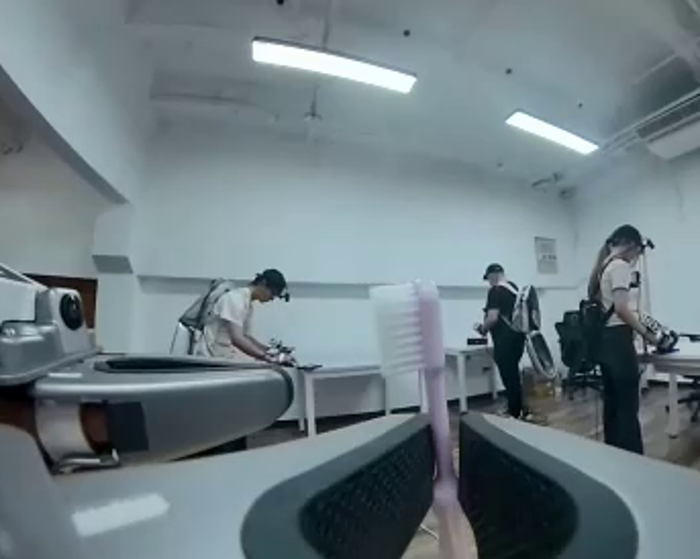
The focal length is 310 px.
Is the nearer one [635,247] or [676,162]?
[635,247]

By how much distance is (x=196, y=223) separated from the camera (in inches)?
117.36

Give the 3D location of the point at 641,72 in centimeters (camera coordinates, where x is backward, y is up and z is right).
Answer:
(-162.0, 195.7, 247.8)

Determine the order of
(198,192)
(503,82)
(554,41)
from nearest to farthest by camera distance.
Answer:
(554,41)
(503,82)
(198,192)

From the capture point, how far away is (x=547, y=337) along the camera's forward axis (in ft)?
11.099

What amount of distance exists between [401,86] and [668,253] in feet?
11.013

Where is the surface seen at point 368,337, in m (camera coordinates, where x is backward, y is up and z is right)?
(-3.110, -0.581, 0.170)

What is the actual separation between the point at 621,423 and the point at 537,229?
2966mm

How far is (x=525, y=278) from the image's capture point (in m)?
3.411

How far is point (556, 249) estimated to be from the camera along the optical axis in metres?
3.530

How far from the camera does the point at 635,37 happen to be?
1.345m

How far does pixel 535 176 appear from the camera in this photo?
11.438 feet

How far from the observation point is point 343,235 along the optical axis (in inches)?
124.71

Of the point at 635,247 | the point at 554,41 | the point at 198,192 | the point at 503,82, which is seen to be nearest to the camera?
the point at 635,247

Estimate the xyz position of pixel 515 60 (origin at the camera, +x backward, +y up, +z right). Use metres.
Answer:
(-2.023, 1.914, 1.281)

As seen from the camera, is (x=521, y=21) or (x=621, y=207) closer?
(x=521, y=21)

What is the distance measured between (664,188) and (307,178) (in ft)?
13.201

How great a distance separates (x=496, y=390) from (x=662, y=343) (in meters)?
2.216

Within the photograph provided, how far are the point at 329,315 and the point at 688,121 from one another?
4.014 metres

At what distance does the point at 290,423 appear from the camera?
2902 mm

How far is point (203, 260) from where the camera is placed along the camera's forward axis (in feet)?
9.695

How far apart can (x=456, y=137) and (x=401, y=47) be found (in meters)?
1.313

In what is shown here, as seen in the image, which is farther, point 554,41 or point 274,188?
point 274,188
